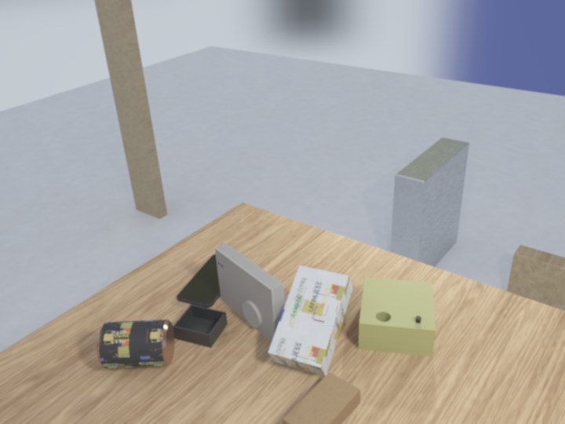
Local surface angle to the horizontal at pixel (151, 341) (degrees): 43°
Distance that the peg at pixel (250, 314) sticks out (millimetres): 6mm
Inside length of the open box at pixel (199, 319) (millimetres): 66mm
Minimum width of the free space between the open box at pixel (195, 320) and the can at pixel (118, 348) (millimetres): 11mm
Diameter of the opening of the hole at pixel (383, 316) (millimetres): 25mm
